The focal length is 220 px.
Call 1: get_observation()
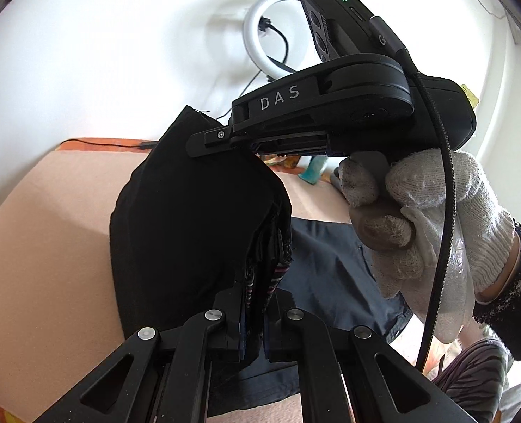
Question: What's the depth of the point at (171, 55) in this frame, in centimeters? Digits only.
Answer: 38.9

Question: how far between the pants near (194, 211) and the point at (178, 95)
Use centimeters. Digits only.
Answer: 46.5

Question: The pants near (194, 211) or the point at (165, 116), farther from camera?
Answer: point at (165, 116)

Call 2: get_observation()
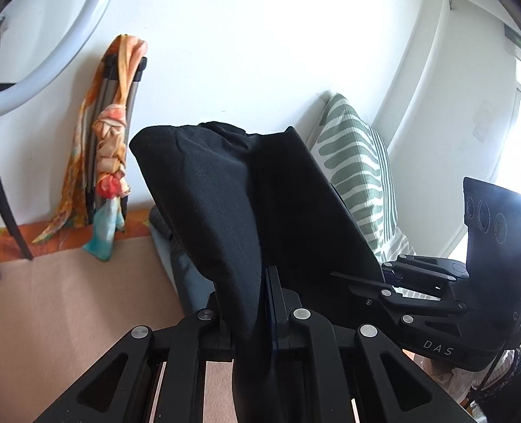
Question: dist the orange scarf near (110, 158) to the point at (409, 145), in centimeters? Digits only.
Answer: 137.1

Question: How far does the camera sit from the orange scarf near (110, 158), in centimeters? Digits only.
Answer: 21.7

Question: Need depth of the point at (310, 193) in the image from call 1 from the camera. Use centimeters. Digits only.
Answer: 54.1

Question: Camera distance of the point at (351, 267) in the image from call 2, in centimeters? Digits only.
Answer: 14.8

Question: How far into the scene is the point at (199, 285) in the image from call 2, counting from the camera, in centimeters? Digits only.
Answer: 24.9

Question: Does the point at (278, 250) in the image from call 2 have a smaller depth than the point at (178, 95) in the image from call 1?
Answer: yes

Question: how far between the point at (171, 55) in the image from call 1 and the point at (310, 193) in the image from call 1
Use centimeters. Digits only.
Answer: 49.9

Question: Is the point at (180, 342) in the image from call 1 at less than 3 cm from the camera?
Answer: no

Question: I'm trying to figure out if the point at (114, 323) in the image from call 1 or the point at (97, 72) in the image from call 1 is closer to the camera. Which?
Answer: point at (114, 323) in the image from call 1

